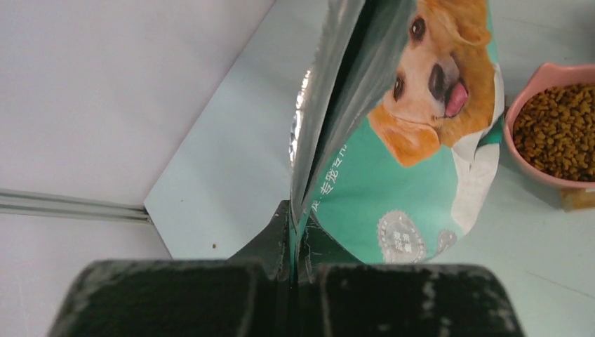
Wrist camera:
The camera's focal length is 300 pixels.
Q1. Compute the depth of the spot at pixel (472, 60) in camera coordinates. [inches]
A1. 7.6 inches.

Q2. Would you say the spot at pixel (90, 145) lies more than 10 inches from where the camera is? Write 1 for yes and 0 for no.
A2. 1

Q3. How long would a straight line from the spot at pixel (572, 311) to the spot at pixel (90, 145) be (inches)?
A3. 30.4 inches.

